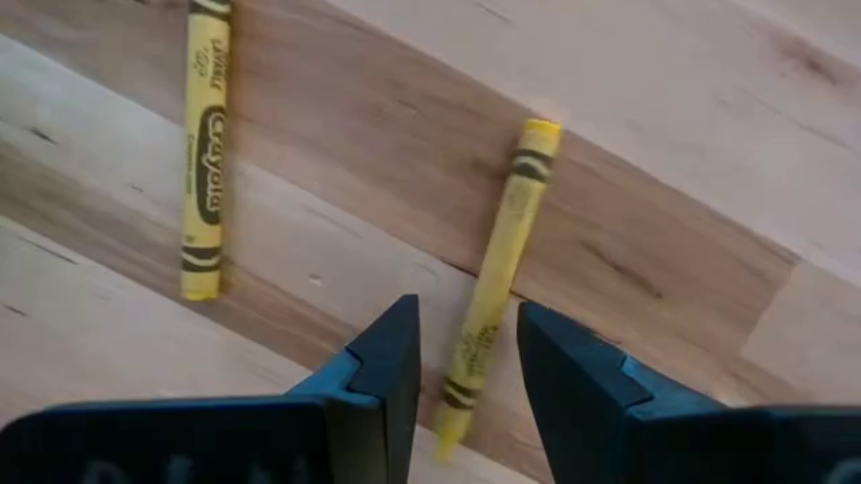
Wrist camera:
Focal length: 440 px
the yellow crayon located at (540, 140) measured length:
9 cm
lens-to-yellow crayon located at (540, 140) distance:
10 cm
